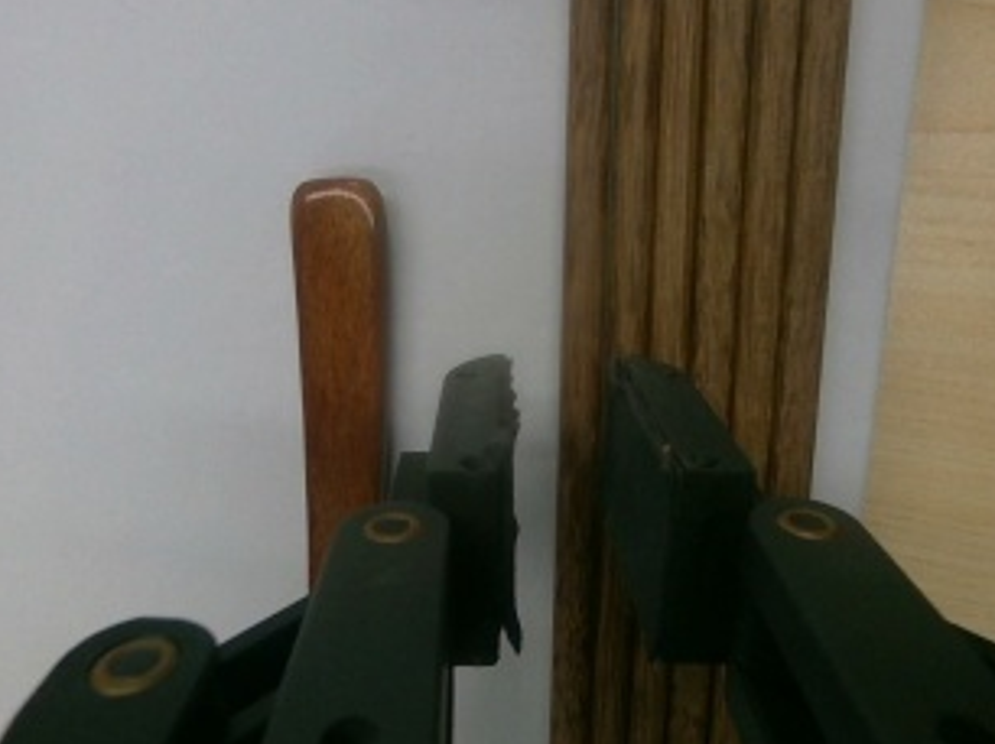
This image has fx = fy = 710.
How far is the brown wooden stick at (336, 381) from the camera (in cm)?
12.3
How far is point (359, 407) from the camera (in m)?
0.117
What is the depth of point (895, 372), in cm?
13.2
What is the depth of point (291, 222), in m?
0.118
